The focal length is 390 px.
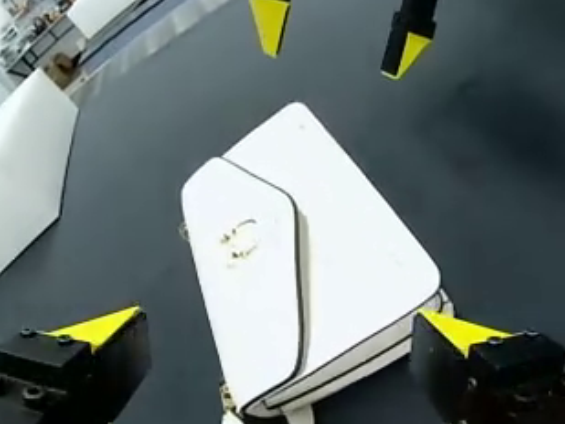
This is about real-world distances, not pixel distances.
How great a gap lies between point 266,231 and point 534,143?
0.215 metres

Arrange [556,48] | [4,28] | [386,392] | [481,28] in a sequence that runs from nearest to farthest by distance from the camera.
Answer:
[386,392], [556,48], [481,28], [4,28]

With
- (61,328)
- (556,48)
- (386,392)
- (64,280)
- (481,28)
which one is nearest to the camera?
(386,392)

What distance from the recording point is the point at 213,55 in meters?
0.589

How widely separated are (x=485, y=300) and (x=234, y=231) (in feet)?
0.569

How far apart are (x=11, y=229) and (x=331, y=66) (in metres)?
0.538

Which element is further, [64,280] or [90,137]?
[90,137]

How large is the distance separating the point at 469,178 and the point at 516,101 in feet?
0.298

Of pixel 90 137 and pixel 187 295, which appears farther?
pixel 90 137

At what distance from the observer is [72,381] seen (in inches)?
2.69

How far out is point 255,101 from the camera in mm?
451

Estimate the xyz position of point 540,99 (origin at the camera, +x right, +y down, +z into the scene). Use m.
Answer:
(0.220, -0.091, 0.265)

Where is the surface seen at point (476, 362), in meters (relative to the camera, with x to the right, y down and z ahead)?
(0.042, 0.034, 0.073)

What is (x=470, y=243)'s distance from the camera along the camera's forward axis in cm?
24.1

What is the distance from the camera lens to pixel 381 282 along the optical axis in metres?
0.199

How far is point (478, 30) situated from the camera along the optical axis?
1.120 ft

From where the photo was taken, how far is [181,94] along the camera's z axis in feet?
1.843

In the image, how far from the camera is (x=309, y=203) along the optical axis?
25.2 cm

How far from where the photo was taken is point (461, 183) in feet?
0.875

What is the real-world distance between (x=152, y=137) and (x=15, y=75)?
571.6 cm

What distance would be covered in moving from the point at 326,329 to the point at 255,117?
0.964 ft

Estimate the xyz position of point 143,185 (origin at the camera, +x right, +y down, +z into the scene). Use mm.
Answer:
(-175, -32, 466)

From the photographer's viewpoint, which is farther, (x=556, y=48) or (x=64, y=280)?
(x=64, y=280)
